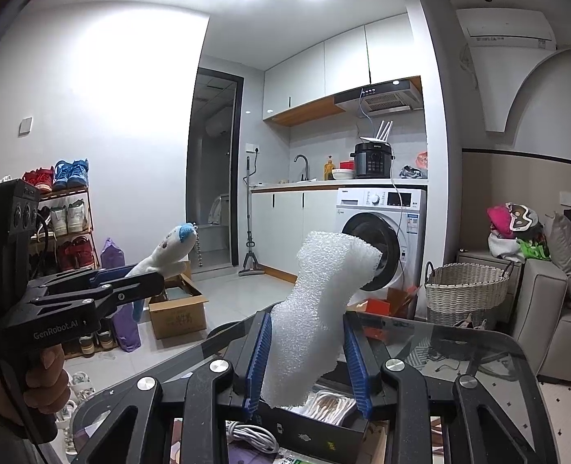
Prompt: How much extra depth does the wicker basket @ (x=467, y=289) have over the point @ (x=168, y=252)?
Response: In this image, the wicker basket @ (x=467, y=289) is behind the point @ (x=168, y=252) by roughly 666 mm.

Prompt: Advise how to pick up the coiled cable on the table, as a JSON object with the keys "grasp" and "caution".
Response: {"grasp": "pinch the whole bundle of loops together", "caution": "lift slowly so that it doesn't unravel or snag"}

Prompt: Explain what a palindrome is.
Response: A palindrome is a word or phrase that reads the same backwards as forwards, such as 'level'.

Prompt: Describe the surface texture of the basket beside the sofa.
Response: An open woven texture

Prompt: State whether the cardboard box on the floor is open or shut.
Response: The cardboard box is open.

